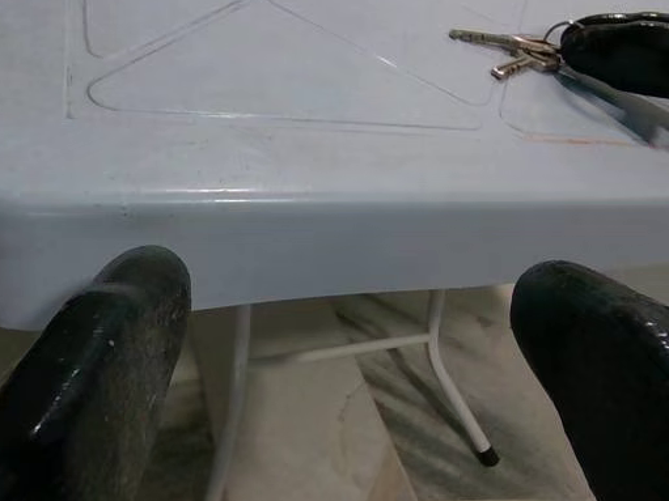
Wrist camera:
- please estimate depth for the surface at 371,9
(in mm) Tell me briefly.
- Looking through the camera, the surface at 371,9 is about 265mm away.
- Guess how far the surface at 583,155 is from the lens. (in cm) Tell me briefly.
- From the viewpoint of this photo, the surface at 583,155 is 21.4cm away.
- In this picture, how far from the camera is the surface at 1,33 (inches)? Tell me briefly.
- The surface at 1,33 sits 6.3in from the camera.
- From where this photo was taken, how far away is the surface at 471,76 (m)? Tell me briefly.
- Measured from the camera, the surface at 471,76 is 0.239m away.
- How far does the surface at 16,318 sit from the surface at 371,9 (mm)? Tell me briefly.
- The surface at 16,318 lies at a distance from the surface at 371,9 of about 216mm.
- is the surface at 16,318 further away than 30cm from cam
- no
